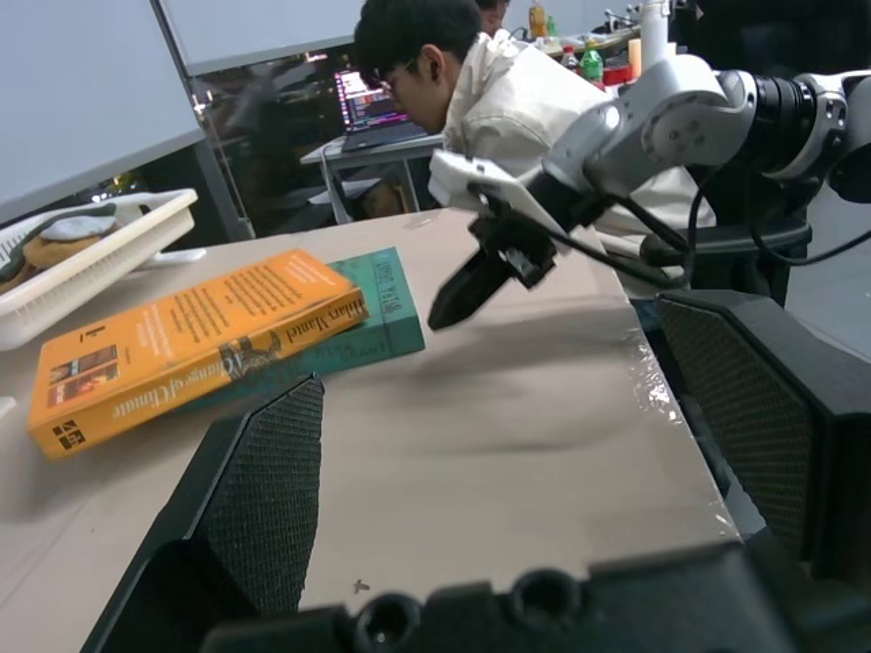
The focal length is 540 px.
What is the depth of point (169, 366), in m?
0.34
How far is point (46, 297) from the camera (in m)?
0.49
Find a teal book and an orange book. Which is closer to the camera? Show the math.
Teal book: pixel (391, 333), depth ≈ 39.0 cm
Orange book: pixel (128, 367), depth ≈ 34.6 cm
Depths: 34.6 < 39.0
Closer: orange book
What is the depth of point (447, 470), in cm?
29.1
